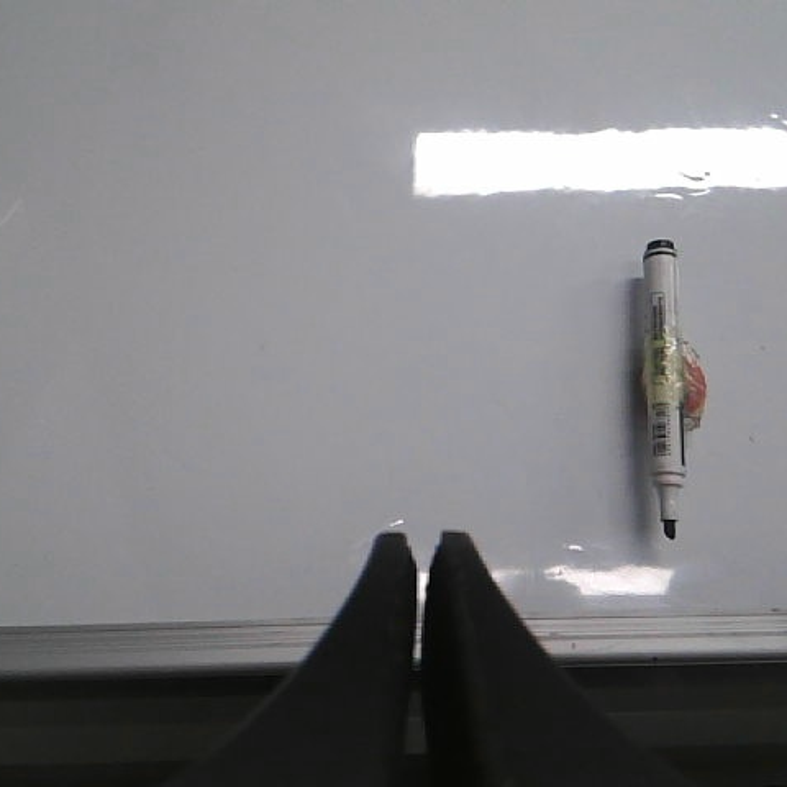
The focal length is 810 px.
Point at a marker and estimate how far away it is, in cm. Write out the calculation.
Position in the image: (663, 359)
Edge pixels: (661, 240), (666, 535)
Size in pixels = √((666 - 661)² + (535 - 240)²) = 295 px
Real size ≈ 13.5 cm
Depth = focal length × real size / size in pixels = 810 × 13.5 / 295 = 37.1 cm
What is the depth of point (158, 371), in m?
0.36
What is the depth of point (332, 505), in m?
0.35
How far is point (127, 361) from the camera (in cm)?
36.2
